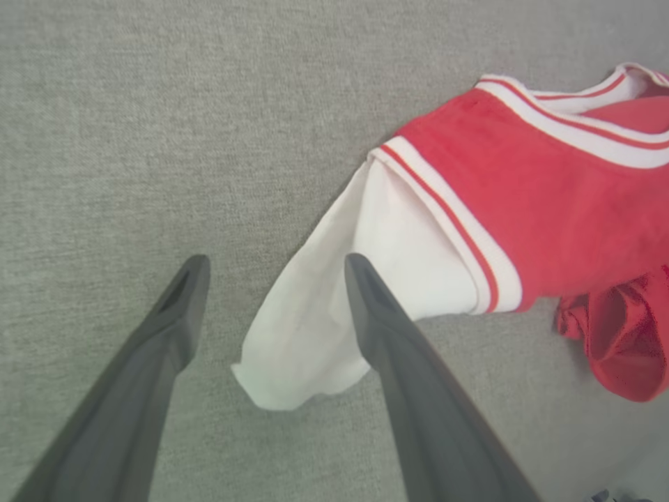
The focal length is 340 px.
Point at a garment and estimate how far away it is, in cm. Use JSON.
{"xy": [534, 192], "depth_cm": 14.5}
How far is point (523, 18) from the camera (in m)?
0.21
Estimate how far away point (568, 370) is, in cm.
18.8
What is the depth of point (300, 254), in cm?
14.3
